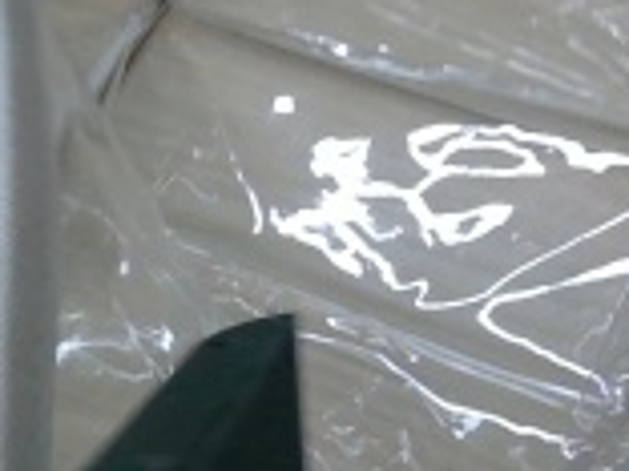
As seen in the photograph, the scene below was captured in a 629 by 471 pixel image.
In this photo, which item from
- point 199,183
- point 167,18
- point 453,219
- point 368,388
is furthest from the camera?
point 167,18

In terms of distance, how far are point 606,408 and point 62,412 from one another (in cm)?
17.7

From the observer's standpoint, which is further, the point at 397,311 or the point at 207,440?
the point at 397,311

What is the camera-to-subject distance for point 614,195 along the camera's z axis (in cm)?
29.4

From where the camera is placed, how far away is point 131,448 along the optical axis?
7.7 centimetres

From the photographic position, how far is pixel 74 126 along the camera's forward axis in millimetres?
356

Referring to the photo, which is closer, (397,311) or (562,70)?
(397,311)

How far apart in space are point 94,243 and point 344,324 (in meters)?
0.097

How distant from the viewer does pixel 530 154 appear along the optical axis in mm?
309

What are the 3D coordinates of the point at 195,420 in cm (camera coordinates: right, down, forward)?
(-1.0, 1.7, 8.1)

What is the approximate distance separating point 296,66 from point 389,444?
15.4 centimetres

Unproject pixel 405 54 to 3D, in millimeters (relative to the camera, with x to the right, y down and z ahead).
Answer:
(36, -69, 341)

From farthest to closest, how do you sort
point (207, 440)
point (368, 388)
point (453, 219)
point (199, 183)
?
point (199, 183), point (453, 219), point (368, 388), point (207, 440)

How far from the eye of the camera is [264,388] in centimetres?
8.8

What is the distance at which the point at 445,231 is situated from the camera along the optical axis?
302mm

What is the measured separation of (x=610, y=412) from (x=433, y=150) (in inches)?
4.51

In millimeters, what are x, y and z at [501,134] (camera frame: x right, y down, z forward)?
(68, -37, 315)

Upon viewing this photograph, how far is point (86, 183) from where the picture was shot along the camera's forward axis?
34.3 centimetres

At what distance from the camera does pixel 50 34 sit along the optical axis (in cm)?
38.2

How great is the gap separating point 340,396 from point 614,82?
15.2cm

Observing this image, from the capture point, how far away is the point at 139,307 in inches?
12.37
